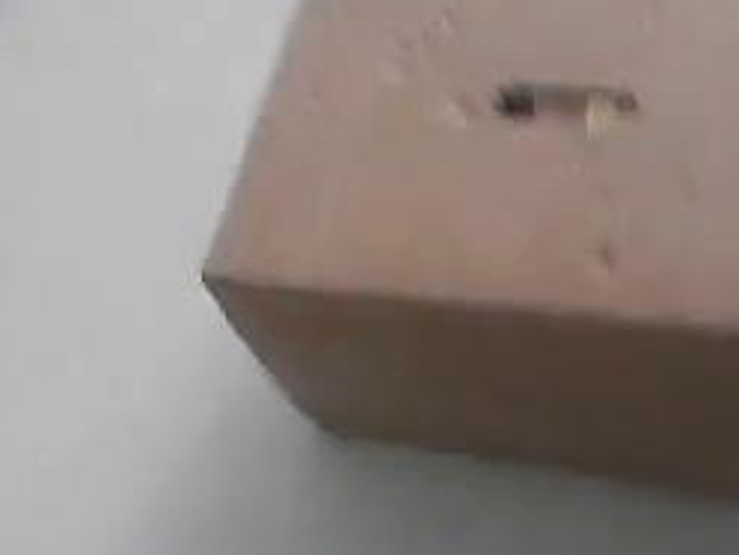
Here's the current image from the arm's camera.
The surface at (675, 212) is 10.6 centimetres above the work surface.
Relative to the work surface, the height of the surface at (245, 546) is 0.0 centimetres.
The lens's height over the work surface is 43.7 centimetres.
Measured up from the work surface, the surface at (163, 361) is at 0.0 centimetres.
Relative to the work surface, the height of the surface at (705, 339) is 10.3 centimetres.
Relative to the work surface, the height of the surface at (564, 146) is 10.6 centimetres.
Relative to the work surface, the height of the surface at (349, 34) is 10.7 centimetres.
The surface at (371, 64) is 10.7 centimetres above the work surface.
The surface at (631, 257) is 10.6 centimetres above the work surface.
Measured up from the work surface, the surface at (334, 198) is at 10.6 centimetres.
